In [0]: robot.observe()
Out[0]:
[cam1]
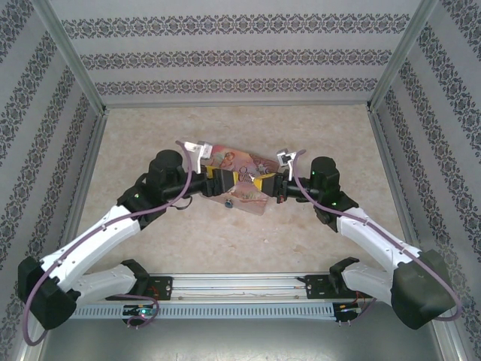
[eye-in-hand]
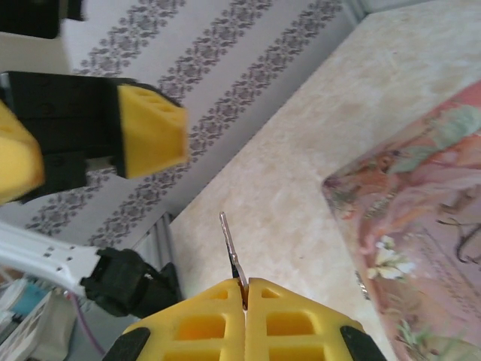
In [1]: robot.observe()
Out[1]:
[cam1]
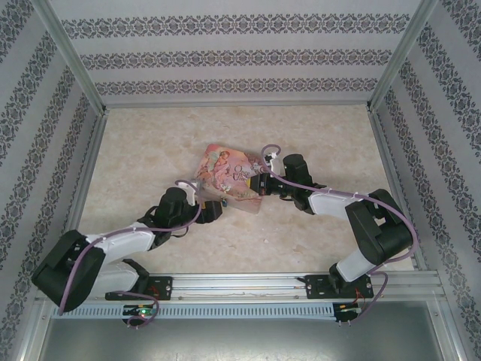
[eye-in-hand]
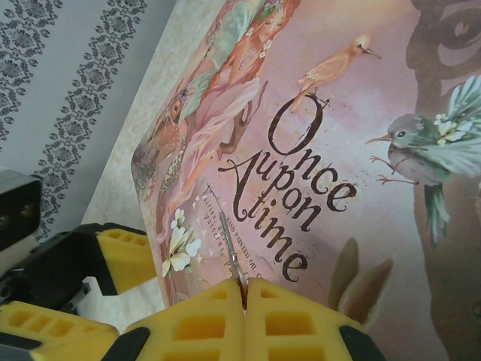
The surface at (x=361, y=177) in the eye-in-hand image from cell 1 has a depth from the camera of ninety-one millimetres.
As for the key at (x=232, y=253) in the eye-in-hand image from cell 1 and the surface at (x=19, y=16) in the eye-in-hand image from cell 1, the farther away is the surface at (x=19, y=16) in the eye-in-hand image from cell 1.
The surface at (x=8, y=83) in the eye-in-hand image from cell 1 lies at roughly five hundred forty-three millimetres from the camera.
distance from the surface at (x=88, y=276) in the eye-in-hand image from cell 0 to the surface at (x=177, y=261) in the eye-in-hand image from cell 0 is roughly two hundred millimetres
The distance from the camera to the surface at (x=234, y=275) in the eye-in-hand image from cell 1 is one hundred seventeen millimetres.
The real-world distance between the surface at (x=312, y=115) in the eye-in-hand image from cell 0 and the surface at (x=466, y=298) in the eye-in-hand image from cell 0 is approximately four hundred sixty-seven millimetres.
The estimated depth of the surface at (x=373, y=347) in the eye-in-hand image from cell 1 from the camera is fifty-seven millimetres.
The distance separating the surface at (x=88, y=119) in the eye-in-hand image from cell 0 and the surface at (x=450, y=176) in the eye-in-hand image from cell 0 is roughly two hundred sixty-four millimetres.
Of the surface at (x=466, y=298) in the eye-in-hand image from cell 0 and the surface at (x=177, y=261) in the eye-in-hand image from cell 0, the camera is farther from the surface at (x=177, y=261) in the eye-in-hand image from cell 0.
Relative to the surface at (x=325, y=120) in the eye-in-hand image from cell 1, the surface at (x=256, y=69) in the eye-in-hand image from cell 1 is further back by forty-two millimetres.
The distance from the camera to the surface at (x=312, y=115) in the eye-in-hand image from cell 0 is five hundred ninety-four millimetres.
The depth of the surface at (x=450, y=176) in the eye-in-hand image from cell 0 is two hundred twenty-six millimetres.
